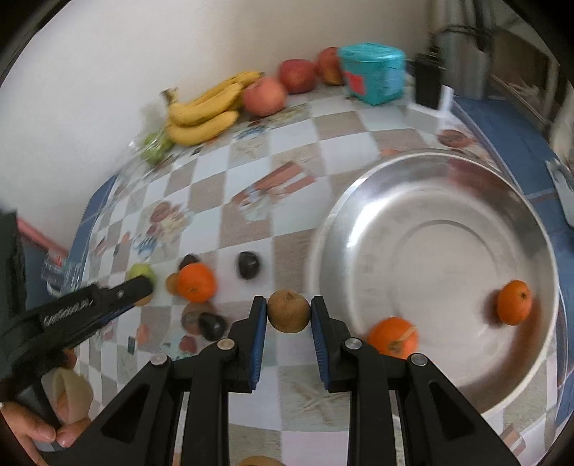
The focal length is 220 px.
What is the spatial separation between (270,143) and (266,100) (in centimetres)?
8.5

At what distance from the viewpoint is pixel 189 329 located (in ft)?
0.68

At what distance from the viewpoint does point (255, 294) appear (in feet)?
0.66

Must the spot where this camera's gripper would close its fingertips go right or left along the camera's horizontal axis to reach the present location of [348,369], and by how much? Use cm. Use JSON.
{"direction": "right", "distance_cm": 2.2}

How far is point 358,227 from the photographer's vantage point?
0.18 meters

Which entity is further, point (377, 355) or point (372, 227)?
point (372, 227)

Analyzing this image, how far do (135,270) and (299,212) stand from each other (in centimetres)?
21.5

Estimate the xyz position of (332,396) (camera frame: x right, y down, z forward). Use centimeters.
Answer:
(3.6, 11.7, 14.0)

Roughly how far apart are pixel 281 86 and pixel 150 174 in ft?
1.07

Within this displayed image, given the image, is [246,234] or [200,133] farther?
[200,133]

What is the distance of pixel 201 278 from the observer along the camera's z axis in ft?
0.63

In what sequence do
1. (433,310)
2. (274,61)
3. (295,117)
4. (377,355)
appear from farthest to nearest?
(274,61)
(295,117)
(433,310)
(377,355)

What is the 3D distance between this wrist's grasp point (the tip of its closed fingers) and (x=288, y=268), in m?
0.07

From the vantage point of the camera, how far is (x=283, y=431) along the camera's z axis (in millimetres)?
136

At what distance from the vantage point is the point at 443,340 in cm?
12.7

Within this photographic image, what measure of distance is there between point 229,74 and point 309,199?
0.38 m

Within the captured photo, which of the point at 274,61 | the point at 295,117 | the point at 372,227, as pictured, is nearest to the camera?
the point at 372,227

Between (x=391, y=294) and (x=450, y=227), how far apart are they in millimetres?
87

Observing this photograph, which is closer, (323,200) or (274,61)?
(323,200)

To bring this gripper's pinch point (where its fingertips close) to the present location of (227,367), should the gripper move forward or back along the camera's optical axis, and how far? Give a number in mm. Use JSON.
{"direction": "back", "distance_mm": 59}

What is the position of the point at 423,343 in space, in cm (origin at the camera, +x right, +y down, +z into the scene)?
(10.7, 7.5, 13.3)

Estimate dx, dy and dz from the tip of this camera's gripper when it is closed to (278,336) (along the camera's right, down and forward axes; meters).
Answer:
(-0.007, 0.040, 0.048)

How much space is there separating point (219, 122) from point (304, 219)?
258 mm

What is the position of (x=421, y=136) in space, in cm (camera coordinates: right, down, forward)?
(16.9, -13.8, 21.0)

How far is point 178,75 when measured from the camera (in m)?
0.34

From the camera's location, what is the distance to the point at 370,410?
0.151ft

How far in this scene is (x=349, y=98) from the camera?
28.2cm
